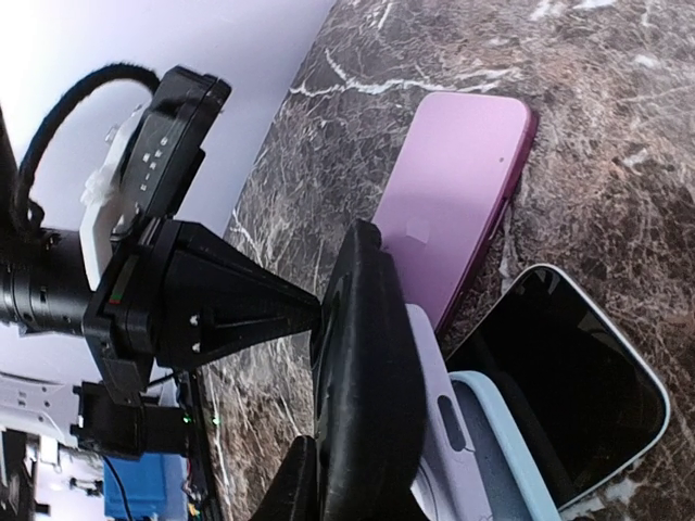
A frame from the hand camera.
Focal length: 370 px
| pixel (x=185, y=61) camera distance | 358 millimeters |
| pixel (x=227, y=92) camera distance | 121 millimeters |
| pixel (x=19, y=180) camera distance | 111 millimeters |
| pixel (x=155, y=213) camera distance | 125 millimeters |
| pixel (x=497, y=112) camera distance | 138 millimeters |
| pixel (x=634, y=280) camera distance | 90 millimeters |
